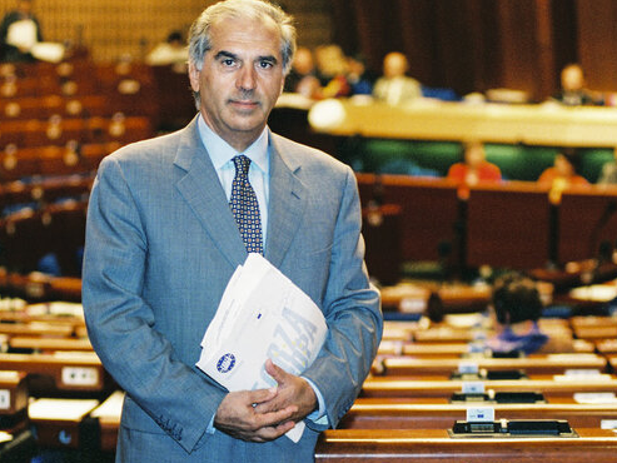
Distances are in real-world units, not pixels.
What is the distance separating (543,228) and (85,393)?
17.2 feet

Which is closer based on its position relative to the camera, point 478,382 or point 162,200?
point 162,200

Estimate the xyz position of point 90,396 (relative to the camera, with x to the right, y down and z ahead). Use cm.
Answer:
(-63, 48, 323)

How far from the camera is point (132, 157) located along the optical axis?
1811 millimetres

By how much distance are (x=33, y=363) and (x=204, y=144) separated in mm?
1289

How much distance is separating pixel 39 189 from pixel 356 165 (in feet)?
9.27

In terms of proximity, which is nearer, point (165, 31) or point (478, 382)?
point (478, 382)

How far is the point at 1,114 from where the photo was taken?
1048 centimetres

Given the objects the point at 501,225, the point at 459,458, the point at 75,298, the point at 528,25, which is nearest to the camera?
the point at 459,458

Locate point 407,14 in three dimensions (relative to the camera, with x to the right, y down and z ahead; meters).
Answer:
(1.15, -2.52, 13.12)

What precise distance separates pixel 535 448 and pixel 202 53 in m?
0.83

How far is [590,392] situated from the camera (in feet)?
7.67

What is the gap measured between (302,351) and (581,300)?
3.61 meters

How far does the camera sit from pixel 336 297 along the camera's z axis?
6.30ft

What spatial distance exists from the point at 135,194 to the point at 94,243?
10 centimetres

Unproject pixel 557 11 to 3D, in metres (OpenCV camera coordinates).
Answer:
(2.47, -2.18, 11.26)

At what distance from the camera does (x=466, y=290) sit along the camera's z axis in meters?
5.41

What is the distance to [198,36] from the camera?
73.6 inches

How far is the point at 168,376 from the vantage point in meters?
1.69

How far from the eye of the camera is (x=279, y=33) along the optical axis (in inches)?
73.4

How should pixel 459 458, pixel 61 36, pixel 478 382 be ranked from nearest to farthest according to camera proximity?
pixel 459 458 < pixel 478 382 < pixel 61 36

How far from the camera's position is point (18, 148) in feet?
32.0

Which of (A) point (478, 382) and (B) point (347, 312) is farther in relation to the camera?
(A) point (478, 382)
